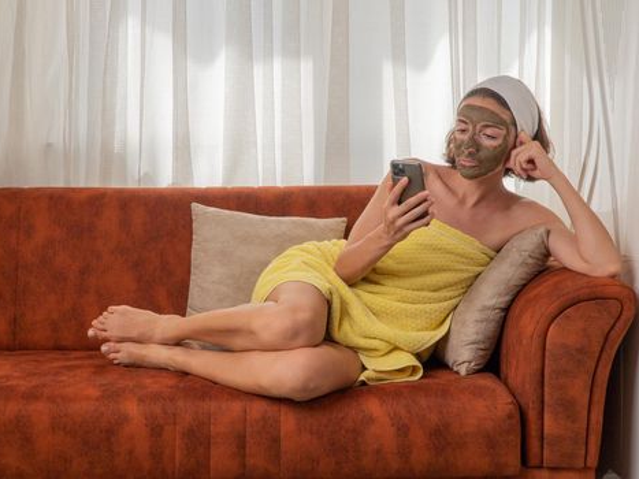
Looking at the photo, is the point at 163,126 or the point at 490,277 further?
the point at 163,126

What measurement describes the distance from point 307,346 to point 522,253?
595mm

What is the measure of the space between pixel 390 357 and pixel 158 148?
1.32 meters

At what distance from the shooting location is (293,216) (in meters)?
3.14

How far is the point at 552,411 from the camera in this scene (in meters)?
2.37

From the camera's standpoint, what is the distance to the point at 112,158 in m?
3.47

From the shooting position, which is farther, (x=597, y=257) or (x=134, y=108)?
(x=134, y=108)

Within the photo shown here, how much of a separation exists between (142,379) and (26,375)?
0.30m

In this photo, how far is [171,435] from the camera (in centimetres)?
234

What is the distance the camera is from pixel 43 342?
3.08 meters

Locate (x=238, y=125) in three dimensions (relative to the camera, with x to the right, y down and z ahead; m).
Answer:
(-0.27, -0.39, 3.45)

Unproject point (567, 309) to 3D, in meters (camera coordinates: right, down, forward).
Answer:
(0.57, 0.16, 2.37)

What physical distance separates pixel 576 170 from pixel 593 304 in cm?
82

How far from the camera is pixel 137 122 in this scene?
349cm

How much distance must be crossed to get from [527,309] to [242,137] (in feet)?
4.43

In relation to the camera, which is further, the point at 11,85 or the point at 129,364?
the point at 11,85

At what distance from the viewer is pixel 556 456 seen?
2.37m

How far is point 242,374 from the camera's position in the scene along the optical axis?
95.4 inches

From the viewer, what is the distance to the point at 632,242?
2.58 metres

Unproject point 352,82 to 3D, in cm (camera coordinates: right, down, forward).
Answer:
(11, -53, 349)

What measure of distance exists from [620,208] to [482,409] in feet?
2.35
